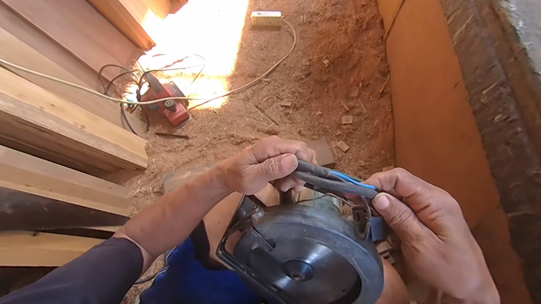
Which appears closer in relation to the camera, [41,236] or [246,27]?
[41,236]

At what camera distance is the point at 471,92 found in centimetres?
33.1

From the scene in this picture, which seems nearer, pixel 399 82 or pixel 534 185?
pixel 534 185

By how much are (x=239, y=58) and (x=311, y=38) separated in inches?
16.06

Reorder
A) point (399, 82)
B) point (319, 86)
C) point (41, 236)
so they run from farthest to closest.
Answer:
point (319, 86), point (399, 82), point (41, 236)

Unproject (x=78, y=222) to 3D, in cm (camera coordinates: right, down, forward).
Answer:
(-51.6, 18.9, 61.7)

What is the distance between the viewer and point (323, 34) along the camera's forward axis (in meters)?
1.233

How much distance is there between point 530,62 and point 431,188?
0.191m

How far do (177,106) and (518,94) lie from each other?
0.940m

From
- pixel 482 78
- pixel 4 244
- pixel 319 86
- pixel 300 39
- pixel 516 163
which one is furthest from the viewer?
pixel 300 39

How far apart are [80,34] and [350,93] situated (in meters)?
1.215

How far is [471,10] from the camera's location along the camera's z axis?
35.2 centimetres

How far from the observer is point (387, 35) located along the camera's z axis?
1059mm

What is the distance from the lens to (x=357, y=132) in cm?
92.0

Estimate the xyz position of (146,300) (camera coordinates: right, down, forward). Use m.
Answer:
(-0.244, 0.292, 0.452)

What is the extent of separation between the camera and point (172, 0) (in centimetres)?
134.6

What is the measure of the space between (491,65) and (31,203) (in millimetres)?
909

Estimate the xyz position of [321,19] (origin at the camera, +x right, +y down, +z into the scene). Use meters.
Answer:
(0.287, -0.753, 1.297)

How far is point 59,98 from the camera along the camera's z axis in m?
0.658

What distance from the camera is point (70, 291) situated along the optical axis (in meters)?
0.250

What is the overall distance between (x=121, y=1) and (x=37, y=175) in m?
0.949

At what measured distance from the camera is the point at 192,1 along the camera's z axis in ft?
4.330
